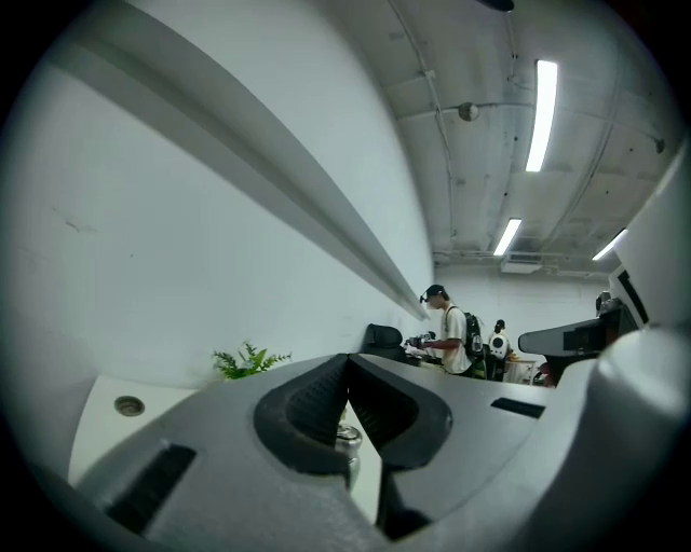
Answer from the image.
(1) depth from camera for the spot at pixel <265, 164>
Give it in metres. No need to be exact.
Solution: Somewhere near 0.45 metres.
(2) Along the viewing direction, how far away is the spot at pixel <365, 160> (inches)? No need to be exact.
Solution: Roughly 28 inches from the viewpoint.
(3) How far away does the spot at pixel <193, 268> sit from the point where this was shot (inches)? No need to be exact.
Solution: About 13 inches.
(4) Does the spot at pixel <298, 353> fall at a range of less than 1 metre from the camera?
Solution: yes
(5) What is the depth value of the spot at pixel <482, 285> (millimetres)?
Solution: Roughly 3404 millimetres from the viewpoint.
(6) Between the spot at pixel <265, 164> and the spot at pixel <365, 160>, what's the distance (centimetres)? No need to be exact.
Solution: Somewhere around 50 centimetres.
